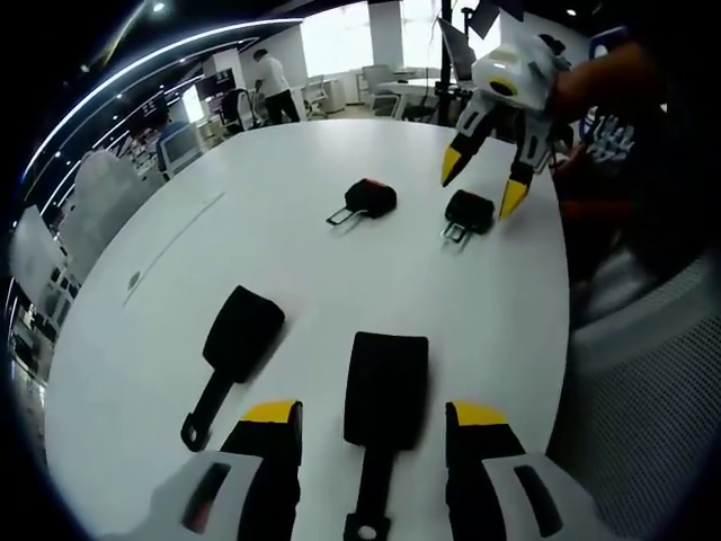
Input: How far does pixel (215, 418) lie from the point of view of this shot? Answer in mm. A rough figure will do.
Output: Estimated at 149 millimetres.
Input: Work out how far pixel (560, 338) is from the camera's viewpoint. Answer in mm. A rough figure will do.
Output: 162 millimetres, roughly.
Input: What's the straight distance from pixel (215, 418) over to pixel (347, 329)? Answer in mm. A rough figure will do.
Output: My estimate is 144 millimetres.
Input: Distance of pixel (450, 282) from the lens? Answer in mm. A rough figure will do.
Output: The camera is 210 millimetres from pixel (450, 282).
Input: How far into the scene is pixel (256, 165), counting from the camera? Answer in mm. A rough figure will do.
Output: Around 438 millimetres.
Input: distance from camera to pixel (527, 411)? Answer in mm. A rough figure will do.
Output: Around 134 millimetres.
